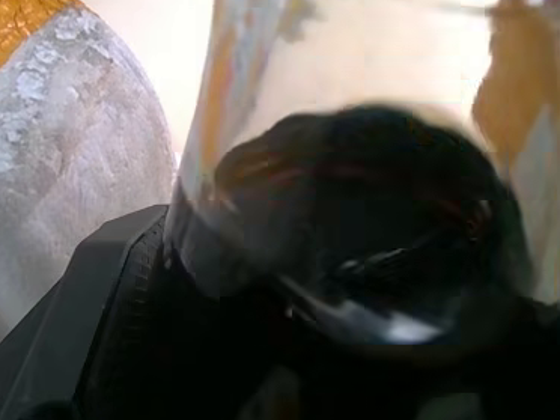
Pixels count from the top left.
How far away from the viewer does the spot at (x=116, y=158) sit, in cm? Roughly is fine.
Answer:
Around 14cm.
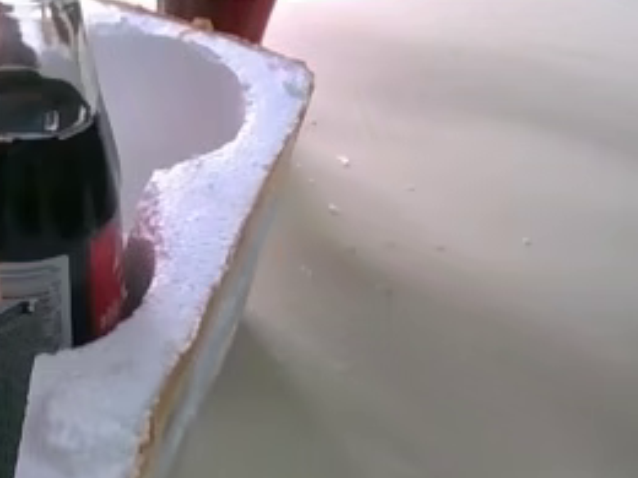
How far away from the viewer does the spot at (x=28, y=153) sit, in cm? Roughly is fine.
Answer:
Around 20cm.
